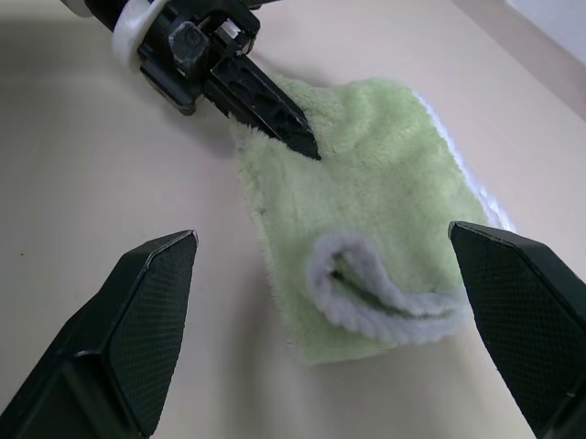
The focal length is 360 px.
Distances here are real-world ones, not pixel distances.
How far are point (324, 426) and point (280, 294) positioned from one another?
50 millimetres

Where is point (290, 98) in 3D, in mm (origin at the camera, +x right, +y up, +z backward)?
(1, 71, -210)

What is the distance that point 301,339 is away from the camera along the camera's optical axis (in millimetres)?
140

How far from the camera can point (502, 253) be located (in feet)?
0.258

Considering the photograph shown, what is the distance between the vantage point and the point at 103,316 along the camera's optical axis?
61mm

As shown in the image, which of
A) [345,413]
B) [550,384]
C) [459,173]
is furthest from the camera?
[459,173]

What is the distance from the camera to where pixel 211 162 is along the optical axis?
18.9cm

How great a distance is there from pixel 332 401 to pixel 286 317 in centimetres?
3.5

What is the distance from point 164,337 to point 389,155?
15.4 cm

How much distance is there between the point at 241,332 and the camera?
0.139m

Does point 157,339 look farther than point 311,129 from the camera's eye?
No

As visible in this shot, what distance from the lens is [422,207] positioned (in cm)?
17.5

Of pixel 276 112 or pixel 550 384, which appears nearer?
pixel 550 384

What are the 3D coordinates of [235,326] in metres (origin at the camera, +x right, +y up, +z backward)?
(-0.020, -0.042, -0.140)

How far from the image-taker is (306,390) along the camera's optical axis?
133 millimetres

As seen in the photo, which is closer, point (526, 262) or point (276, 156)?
point (526, 262)

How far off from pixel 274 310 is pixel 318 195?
2.51 inches

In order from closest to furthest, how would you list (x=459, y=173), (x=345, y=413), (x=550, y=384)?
(x=550, y=384) < (x=345, y=413) < (x=459, y=173)

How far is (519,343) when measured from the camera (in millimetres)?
72

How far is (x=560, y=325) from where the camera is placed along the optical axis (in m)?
0.061

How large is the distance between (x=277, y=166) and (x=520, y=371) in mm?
139

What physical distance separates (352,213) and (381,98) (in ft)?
0.257

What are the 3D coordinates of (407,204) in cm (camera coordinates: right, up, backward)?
(5.9, 0.7, -17.7)
